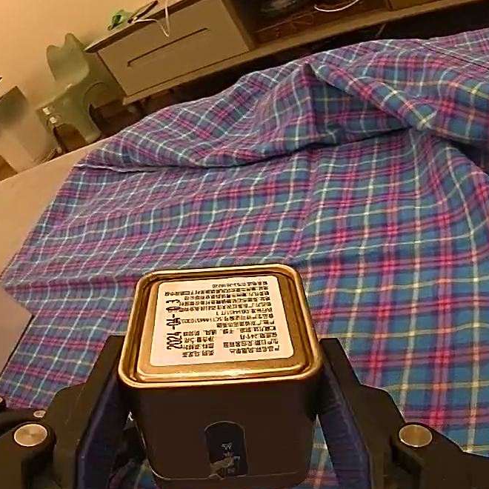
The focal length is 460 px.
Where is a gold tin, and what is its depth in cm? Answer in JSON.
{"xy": [220, 364], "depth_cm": 10.0}
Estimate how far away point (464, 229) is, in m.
0.206
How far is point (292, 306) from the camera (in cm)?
11.5
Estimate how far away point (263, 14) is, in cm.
148.9
